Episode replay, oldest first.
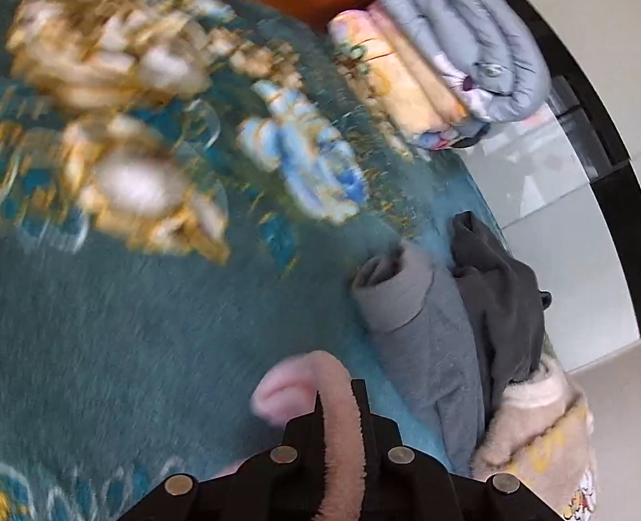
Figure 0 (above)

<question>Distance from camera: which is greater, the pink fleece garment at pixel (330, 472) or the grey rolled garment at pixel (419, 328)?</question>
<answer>The grey rolled garment is the more distant one.</answer>
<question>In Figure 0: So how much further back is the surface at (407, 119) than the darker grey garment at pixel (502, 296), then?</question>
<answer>The surface at (407, 119) is 13.7 in farther back.</answer>
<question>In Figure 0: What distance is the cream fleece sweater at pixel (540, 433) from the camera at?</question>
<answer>Its depth is about 11.6 in.</answer>
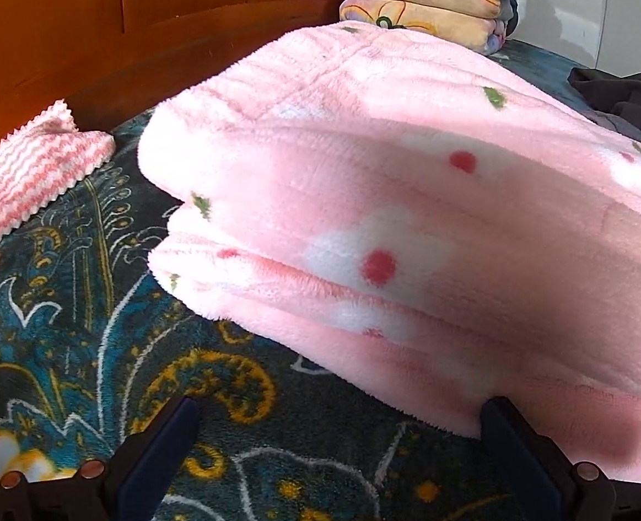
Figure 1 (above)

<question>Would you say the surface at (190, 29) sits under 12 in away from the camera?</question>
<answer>No</answer>
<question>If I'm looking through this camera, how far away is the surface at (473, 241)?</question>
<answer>It's 3.1 in away.</answer>
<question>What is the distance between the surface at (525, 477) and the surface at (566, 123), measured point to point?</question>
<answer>Looks like 6.0 in.</answer>
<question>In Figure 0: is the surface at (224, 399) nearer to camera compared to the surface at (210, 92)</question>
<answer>Yes</answer>
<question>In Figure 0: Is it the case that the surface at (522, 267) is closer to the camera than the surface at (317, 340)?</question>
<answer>No</answer>
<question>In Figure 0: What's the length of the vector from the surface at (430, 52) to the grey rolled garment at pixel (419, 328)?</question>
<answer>Looks like 24.1 in.</answer>
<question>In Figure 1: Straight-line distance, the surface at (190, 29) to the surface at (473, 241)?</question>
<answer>Approximately 21.2 in.</answer>
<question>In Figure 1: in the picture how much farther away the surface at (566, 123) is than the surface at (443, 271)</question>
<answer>The surface at (566, 123) is 1.7 in farther back.</answer>
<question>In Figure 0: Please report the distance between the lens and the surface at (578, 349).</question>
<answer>61.0 in or so.</answer>
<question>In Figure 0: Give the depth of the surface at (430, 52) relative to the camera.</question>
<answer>The surface at (430, 52) sits about 23.2 in away.</answer>
